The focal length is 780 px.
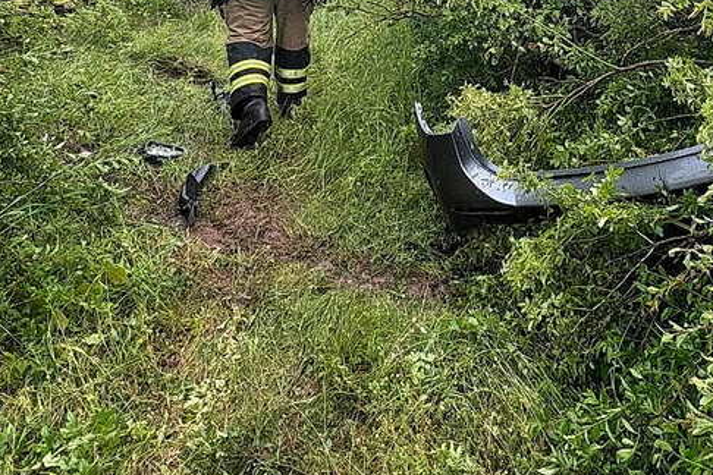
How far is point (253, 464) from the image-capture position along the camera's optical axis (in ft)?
7.85

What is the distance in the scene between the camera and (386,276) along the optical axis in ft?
11.0

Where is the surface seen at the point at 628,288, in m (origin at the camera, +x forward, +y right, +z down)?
(2.37, 0.86, 0.16)

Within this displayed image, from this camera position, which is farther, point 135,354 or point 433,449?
point 135,354

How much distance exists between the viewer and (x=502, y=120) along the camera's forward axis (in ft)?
10.1

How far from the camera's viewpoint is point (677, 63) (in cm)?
240

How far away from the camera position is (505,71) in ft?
12.9

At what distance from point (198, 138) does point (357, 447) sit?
2.70 m

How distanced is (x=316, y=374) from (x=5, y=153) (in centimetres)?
148

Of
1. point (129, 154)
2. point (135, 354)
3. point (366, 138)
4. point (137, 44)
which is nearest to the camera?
point (135, 354)

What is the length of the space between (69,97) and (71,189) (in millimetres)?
841

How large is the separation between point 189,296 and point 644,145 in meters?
1.84

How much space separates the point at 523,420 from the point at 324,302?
991 millimetres

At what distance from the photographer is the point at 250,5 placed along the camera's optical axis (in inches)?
181

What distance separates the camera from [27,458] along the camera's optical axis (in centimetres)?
239

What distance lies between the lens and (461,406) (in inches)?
94.1

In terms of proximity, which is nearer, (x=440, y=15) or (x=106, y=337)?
(x=106, y=337)

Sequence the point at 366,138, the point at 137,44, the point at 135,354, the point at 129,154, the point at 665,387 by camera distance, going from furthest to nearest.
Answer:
the point at 137,44
the point at 366,138
the point at 129,154
the point at 135,354
the point at 665,387

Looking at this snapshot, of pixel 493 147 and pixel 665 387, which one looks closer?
pixel 665 387

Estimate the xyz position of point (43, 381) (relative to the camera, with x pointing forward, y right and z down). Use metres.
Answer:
(2.64, -0.94, 0.43)

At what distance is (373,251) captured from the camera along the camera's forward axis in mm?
3509

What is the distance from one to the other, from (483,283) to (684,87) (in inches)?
40.9

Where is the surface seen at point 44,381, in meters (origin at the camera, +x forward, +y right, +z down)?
(2.63, -0.94, 0.43)
